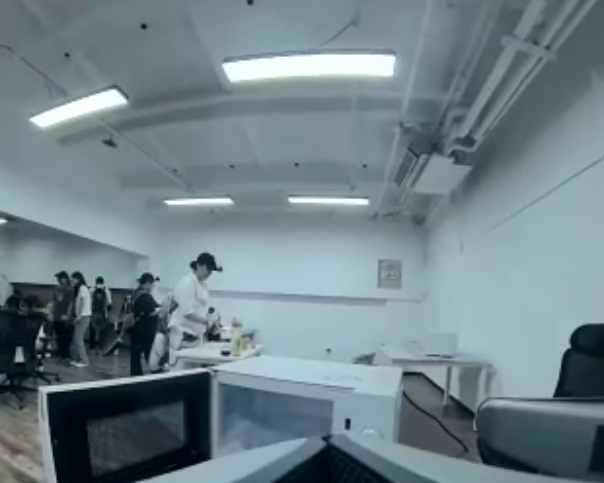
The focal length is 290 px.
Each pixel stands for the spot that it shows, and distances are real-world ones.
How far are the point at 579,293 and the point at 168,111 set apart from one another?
15.503 ft

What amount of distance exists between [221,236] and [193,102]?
120.28 inches

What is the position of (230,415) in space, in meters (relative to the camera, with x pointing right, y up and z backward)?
(-0.196, -0.458, -0.683)

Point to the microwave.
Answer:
(308,398)

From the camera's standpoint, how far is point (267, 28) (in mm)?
2629

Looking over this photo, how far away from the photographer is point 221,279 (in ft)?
19.046

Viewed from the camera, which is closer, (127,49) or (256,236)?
(127,49)

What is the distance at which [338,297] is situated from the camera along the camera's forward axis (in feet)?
17.991

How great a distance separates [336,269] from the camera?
221.19 inches

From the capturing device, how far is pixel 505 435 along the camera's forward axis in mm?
96

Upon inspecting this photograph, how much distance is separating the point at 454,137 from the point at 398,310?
3.502 meters

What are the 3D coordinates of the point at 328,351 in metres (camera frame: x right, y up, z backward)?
(0.490, -2.057, -5.211)

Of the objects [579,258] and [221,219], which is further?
[221,219]

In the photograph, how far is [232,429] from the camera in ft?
2.171

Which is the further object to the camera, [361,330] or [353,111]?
[361,330]

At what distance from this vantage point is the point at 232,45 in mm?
2829

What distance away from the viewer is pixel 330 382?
0.546 m

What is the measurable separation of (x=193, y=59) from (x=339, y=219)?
3814mm
